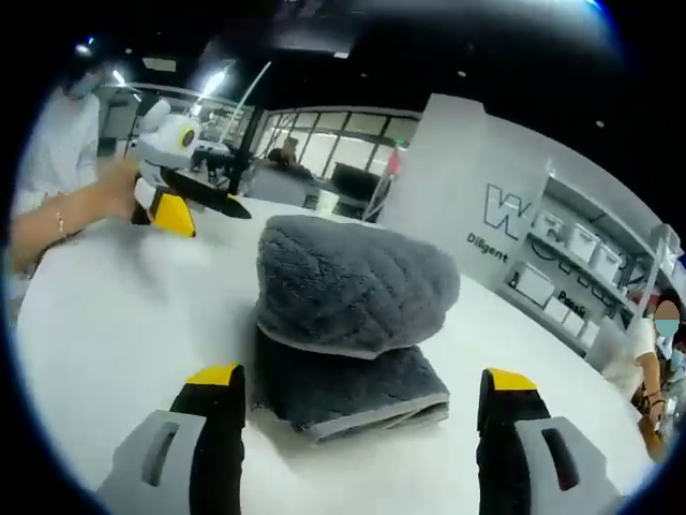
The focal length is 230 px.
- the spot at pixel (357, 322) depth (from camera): 114 mm.
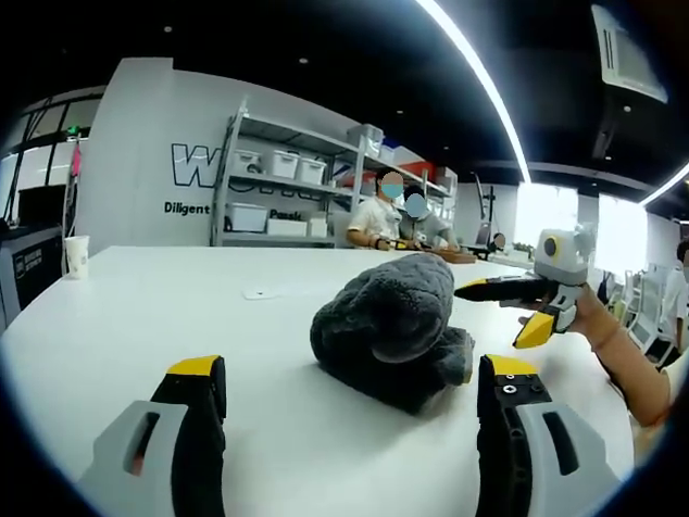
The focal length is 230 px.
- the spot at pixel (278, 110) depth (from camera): 2418 mm.
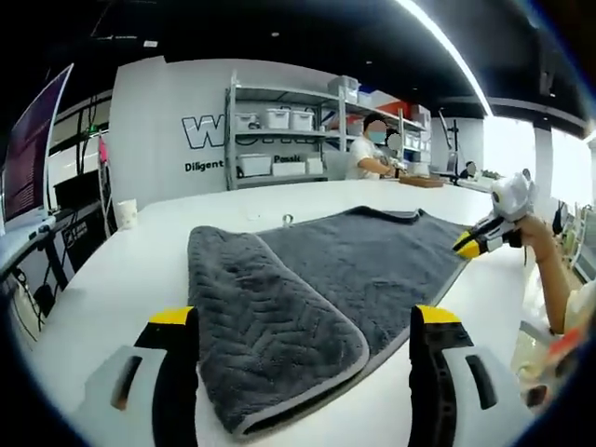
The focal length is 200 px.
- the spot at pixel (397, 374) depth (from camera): 109 mm.
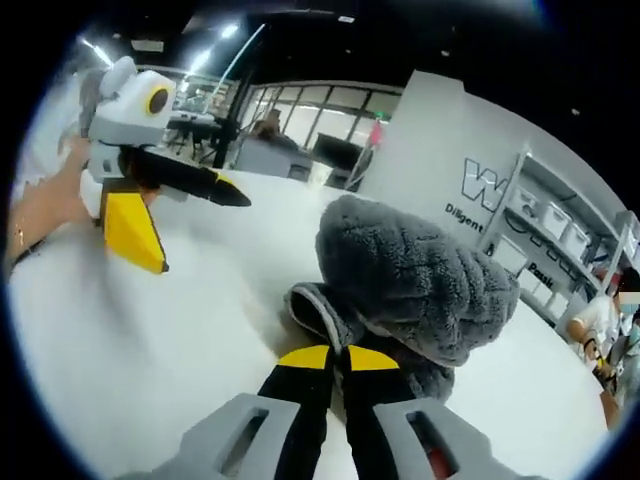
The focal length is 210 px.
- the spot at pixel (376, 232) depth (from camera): 117 mm.
